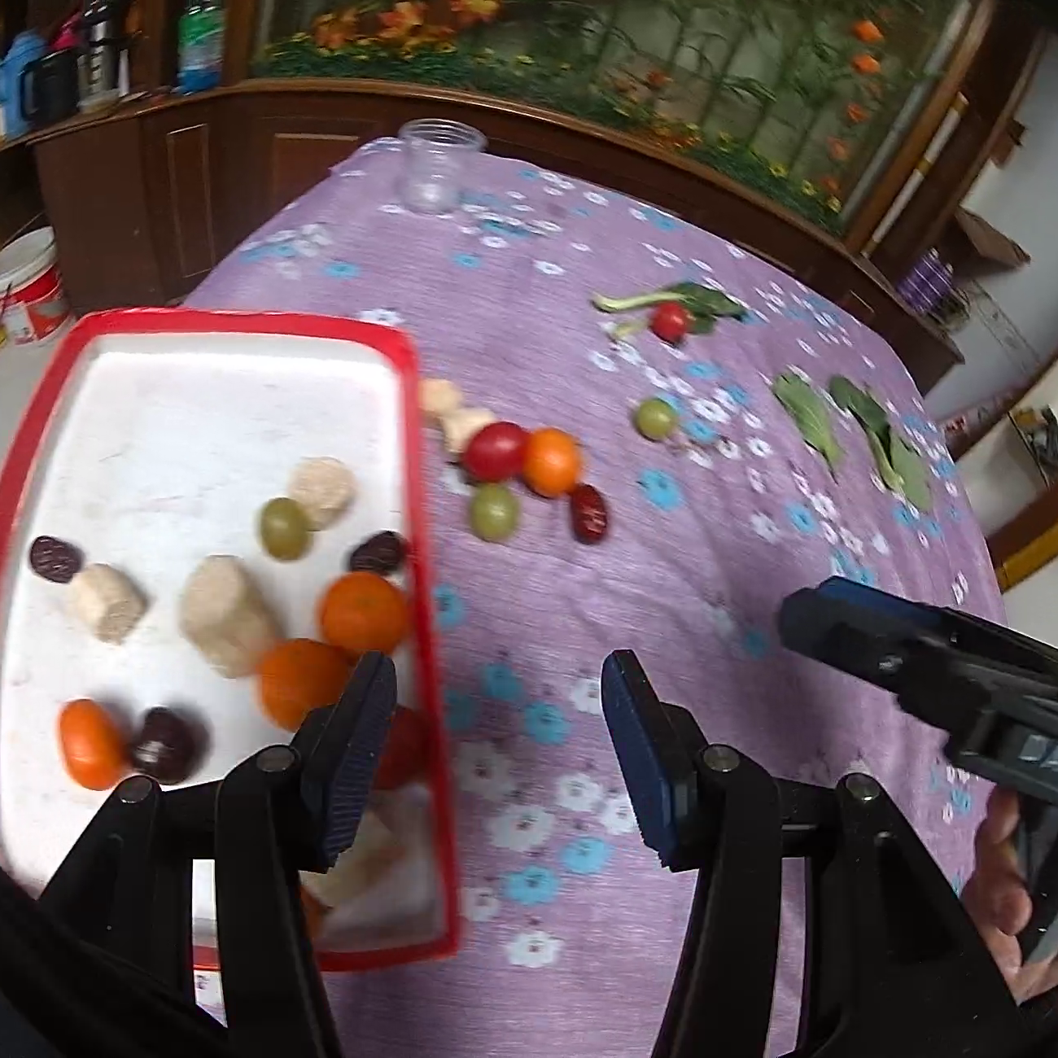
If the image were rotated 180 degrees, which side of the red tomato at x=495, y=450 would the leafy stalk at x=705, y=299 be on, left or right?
left

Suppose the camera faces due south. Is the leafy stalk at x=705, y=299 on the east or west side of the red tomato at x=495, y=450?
west

